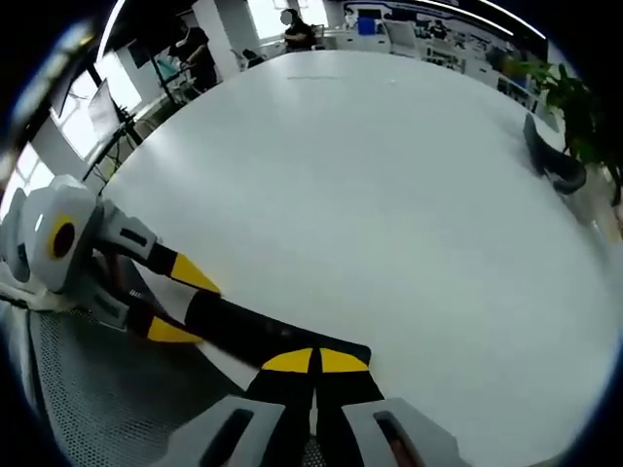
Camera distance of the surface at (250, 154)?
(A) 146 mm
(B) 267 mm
B
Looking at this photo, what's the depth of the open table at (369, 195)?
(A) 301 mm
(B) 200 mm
B
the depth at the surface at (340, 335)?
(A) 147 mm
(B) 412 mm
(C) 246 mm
A
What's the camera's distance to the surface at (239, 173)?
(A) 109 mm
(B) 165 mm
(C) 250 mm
C
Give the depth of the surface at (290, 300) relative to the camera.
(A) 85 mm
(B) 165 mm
B
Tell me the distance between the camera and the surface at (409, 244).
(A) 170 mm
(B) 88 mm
A
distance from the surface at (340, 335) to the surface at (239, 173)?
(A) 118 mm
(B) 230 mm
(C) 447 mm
B
